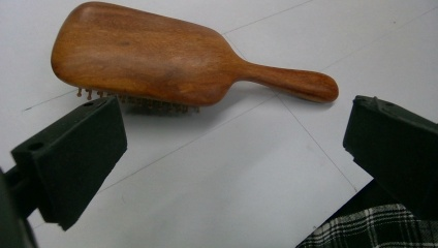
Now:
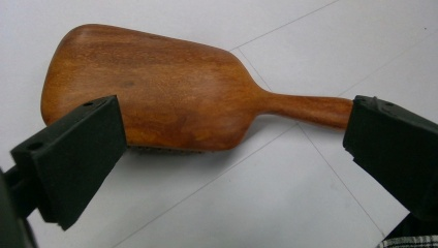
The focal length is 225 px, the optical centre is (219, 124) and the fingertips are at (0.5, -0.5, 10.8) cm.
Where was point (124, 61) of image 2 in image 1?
[122, 27]
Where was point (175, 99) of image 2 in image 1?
[163, 58]
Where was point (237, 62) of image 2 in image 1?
[219, 36]
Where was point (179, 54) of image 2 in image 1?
[169, 26]
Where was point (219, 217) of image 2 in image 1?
[202, 169]
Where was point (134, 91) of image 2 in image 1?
[129, 49]
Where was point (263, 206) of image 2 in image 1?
[244, 161]
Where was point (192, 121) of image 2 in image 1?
[178, 76]
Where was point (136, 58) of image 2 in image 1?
[133, 25]
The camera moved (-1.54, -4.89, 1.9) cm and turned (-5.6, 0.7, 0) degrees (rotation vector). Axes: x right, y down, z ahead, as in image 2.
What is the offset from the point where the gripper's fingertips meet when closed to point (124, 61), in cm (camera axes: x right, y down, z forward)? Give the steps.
In image 1: (122, 27)
Lens distortion: small
Without the rotation = (122, 27) rotated by (5.6, -0.7, 0) degrees = (114, -1)
Shift in y = -1 − 61 = -62 px
Pixels from centre = -1 − 124 = -125 px
Depth = (focal length × move down − pixels from centre × move ahead) / shift = (225 × (-4.89) − (-125) × 1.9) / (-62) = (-1100.25 − (-237.5)) / (-62) = -862.75 / (-62) = 13.9 cm
Right of the camera = (x − centre x) × depth / focal length = (124 − 219) × 13.9 / 225 = -5.9 cm
Down from the camera = (y − centre y) × depth / focal length = (61 − 124) × 13.9 / 225 = -3.9 cm
From the fingertips = (right, down, depth) − fingertips = (-5.9, -3.9, 13.9) − (0.5, -0.5, 10.8) = (-6.4, -3.4, 3.1) cm
Between the fingers? no
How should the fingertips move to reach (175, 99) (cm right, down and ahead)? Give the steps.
In image 1: (163, 58)
Lens distortion: small
Without the rotation = (163, 58) rotated by (5.6, -0.7, 0) degrees = (158, 33)
Shift in y = 33 − 99 = -66 px
Pixels from centre = 33 − 124 = -91 px
Depth = (focal length × move down − pixels from centre × move ahead) / shift = (225 × (-4.89) − (-91) × 1.9) / (-66) = (-1100.25 − (-172.9)) / (-66) = -927.35 / (-66) = 14.1 cm
Right of the camera = (x − centre x) × depth / focal length = (175 − 219) × 14.1 / 225 = -2.8 cm
Down from the camera = (y − centre y) × depth / focal length = (99 − 124) × 14.1 / 225 = -1.6 cm
From the fingertips = (right, down, depth) − fingertips = (-2.8, -1.6, 14.1) − (0.5, -0.5, 10.8) = (-3.3, -1.1, 3.3) cm
Between the fingers? no
